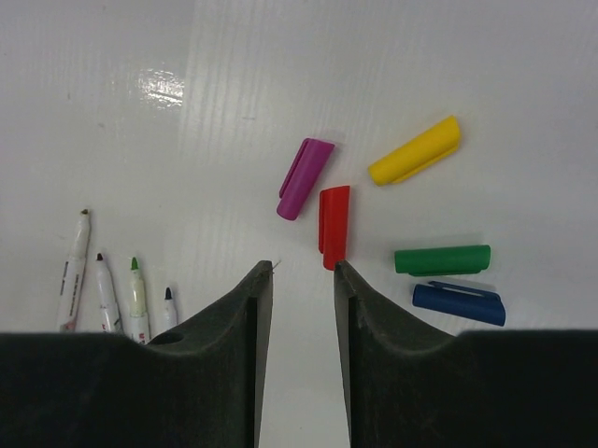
Q: Going straight to the purple cap at (x=314, y=153) from the yellow cap at (x=433, y=145), does the wrist move toward the image's left or right side?
A: left
Q: To widen the gap between the yellow cap at (x=433, y=145) and the purple cap at (x=314, y=153), which way in the picture should the yellow cap at (x=433, y=145) be slid, right or left?
A: right
